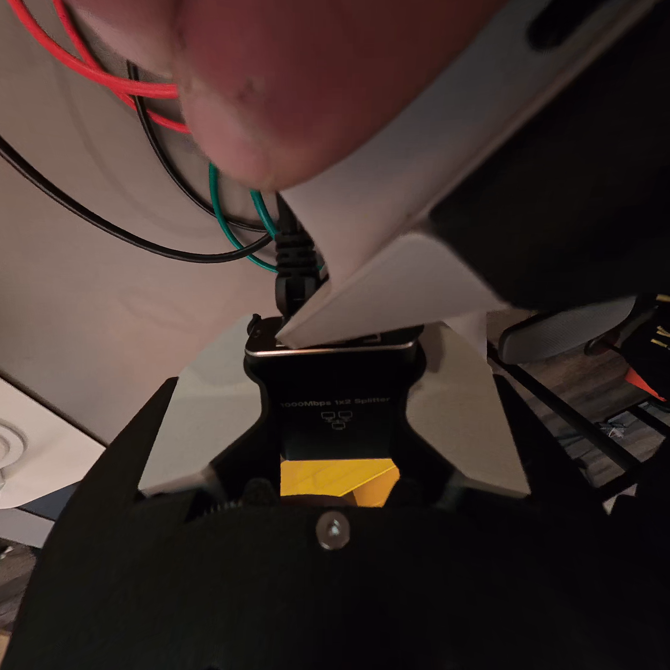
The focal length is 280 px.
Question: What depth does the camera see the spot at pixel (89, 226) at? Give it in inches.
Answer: 9.1 in

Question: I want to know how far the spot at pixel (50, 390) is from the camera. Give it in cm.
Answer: 29.7 cm

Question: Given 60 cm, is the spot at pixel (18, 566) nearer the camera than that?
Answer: no

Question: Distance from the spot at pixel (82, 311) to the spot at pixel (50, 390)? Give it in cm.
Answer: 10.7 cm

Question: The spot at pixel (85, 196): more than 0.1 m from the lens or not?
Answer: yes

